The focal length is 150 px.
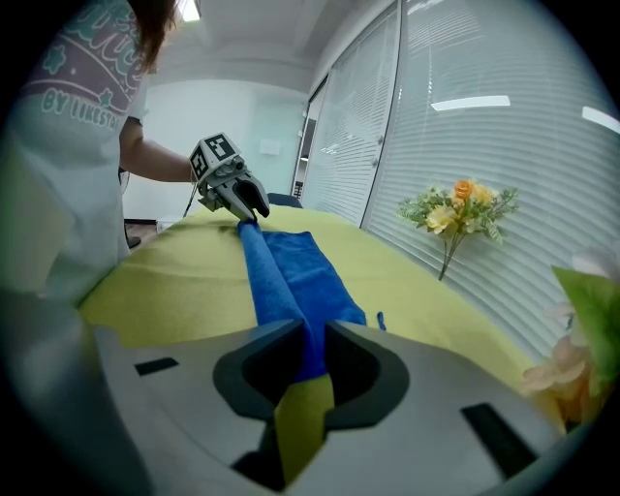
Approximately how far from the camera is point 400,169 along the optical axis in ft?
1.384

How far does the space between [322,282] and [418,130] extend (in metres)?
0.557

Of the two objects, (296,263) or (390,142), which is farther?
(390,142)

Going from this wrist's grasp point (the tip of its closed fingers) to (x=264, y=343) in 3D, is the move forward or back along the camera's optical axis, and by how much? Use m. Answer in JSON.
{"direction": "back", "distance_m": 0.043}

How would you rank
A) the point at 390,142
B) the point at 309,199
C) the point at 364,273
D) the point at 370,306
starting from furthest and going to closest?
the point at 309,199, the point at 390,142, the point at 364,273, the point at 370,306

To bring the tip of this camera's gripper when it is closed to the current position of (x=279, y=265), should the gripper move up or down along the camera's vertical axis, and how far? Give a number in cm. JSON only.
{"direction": "up", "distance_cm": 2.7}

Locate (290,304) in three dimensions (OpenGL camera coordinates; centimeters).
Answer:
(-2.2, -5.6, -13.9)

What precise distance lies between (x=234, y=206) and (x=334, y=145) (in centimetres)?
94.7

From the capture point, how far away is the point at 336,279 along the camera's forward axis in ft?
0.660

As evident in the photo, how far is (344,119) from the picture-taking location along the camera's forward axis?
2.567 feet

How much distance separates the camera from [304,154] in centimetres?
213.0

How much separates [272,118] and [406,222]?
2458 millimetres

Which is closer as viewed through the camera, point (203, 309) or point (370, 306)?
point (203, 309)

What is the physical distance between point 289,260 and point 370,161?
582mm

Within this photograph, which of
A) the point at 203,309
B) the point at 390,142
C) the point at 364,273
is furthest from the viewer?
the point at 390,142

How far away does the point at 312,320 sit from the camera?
137mm

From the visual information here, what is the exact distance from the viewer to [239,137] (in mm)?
1749

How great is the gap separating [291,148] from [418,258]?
2.376m

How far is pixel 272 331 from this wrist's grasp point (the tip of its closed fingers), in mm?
32

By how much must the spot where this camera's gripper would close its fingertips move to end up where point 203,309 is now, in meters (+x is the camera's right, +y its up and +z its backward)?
(-0.094, -0.005, -0.007)

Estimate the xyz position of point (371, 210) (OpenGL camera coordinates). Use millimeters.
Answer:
(242, 151, -566)

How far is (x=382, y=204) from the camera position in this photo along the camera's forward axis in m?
0.507

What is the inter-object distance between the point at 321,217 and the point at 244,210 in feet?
1.229

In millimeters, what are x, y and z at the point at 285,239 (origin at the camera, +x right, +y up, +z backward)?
(-55, 16, -298)

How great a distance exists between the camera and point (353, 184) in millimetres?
680

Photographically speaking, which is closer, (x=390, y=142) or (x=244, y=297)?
(x=244, y=297)

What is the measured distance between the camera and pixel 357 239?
16.66 inches
